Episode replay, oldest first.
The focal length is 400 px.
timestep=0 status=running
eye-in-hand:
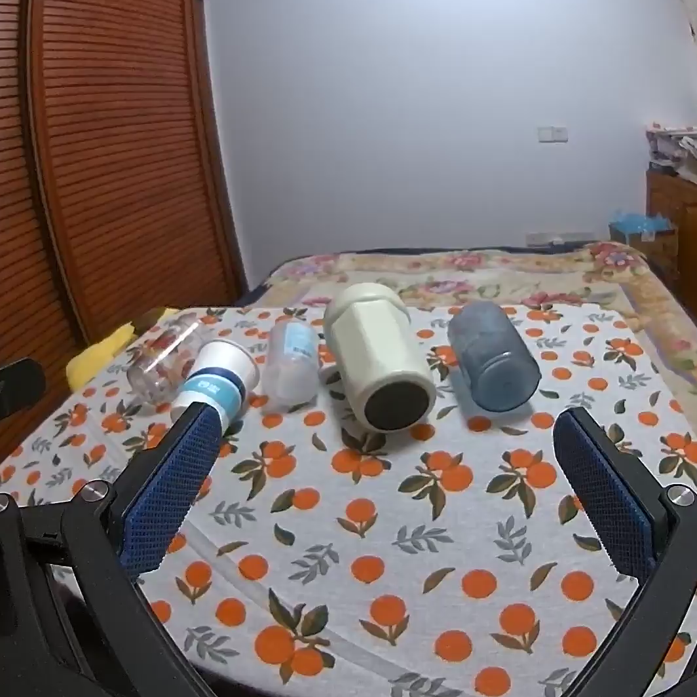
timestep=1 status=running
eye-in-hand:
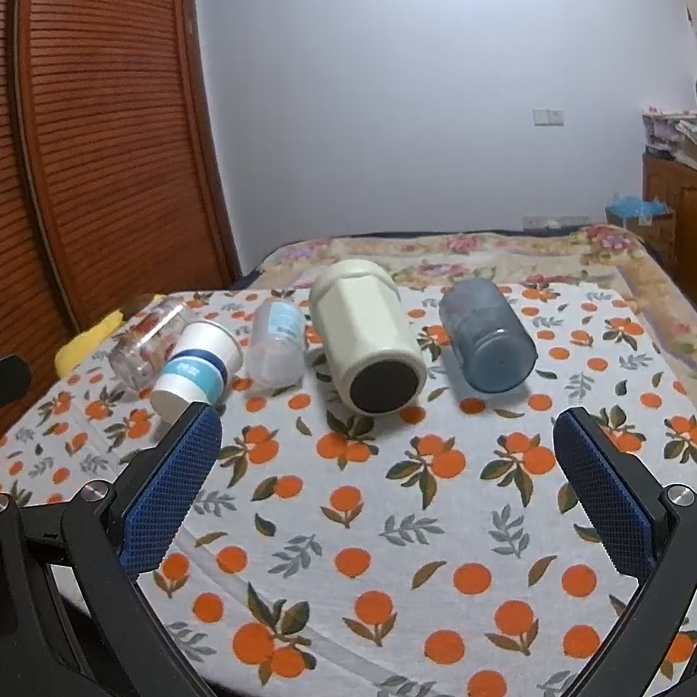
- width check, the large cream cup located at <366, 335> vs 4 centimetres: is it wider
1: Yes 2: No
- 1: Yes
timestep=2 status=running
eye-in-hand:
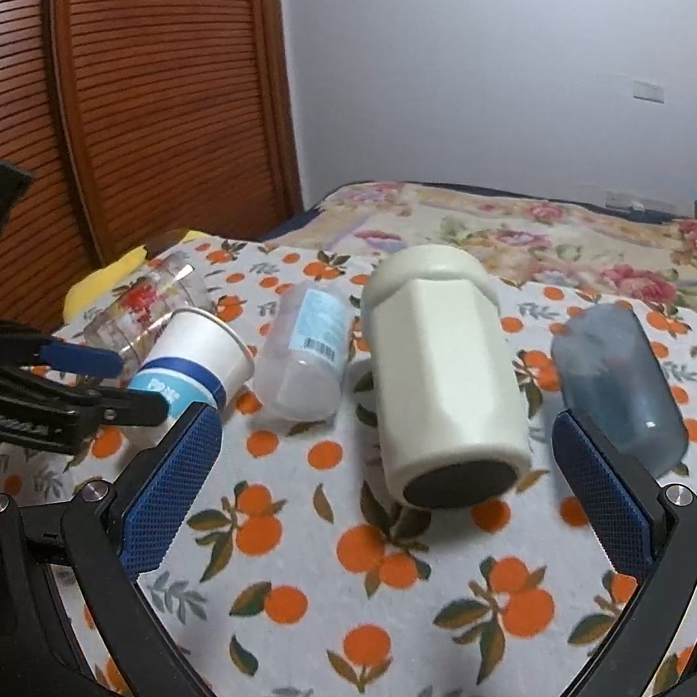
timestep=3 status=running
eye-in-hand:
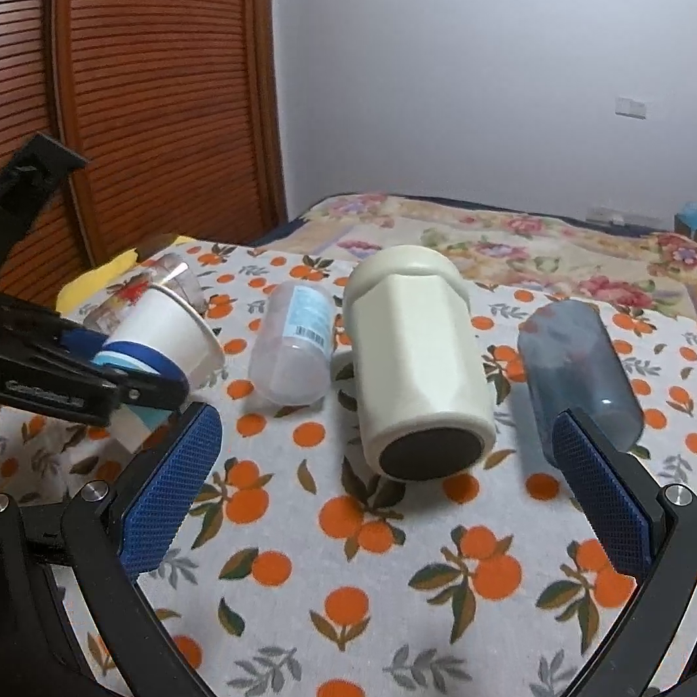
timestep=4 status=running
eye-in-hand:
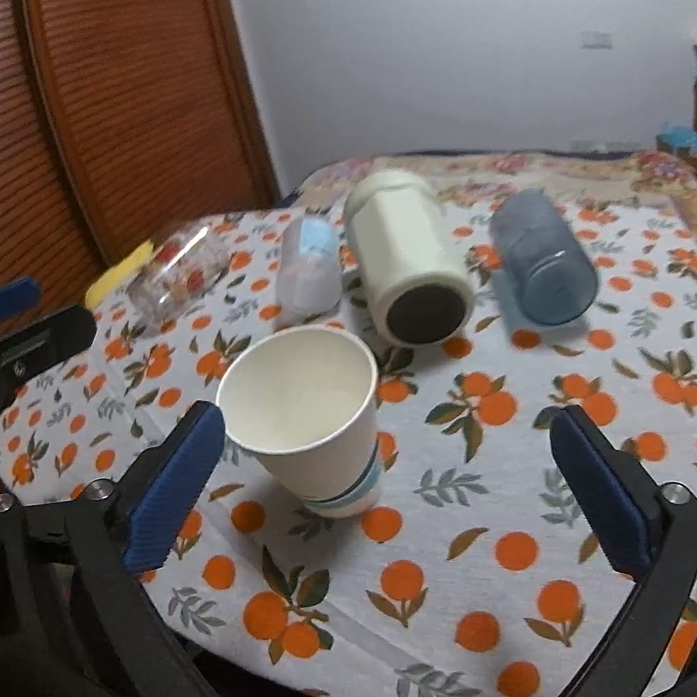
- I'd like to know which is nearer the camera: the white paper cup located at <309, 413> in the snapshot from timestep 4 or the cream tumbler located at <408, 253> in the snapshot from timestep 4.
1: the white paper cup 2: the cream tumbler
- 1: the white paper cup
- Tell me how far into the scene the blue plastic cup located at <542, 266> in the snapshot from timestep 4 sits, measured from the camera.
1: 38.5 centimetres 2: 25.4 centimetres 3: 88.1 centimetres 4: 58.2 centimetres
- 2: 25.4 centimetres
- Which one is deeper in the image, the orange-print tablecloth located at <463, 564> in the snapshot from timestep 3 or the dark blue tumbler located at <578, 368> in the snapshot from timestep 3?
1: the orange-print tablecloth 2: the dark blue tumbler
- 2: the dark blue tumbler
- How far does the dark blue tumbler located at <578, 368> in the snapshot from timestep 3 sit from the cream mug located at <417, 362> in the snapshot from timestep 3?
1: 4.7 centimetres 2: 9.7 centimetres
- 2: 9.7 centimetres
